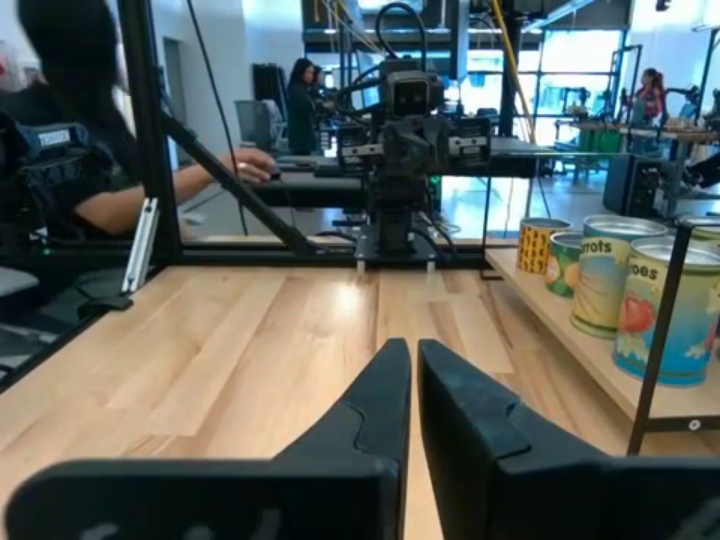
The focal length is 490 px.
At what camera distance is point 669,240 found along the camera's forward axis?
1.256 ft

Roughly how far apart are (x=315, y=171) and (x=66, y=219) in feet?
1.938

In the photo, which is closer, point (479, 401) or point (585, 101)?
point (479, 401)

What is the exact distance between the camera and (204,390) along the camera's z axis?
0.441 meters

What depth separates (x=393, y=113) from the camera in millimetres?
571

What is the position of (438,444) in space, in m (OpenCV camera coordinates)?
(0.014, 0.030, 0.083)

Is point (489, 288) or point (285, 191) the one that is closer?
point (489, 288)

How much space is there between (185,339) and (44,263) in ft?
1.407

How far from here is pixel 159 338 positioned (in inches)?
21.35

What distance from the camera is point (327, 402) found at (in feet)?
1.383

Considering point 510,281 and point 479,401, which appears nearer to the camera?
point 479,401

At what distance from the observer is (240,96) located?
4.784 meters

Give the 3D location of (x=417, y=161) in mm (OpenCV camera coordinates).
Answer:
(63, -118, 528)

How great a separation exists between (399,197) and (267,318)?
27.7 centimetres

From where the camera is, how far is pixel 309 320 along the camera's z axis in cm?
58.3

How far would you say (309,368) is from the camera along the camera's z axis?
480 millimetres

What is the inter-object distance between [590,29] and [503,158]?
413.5 cm

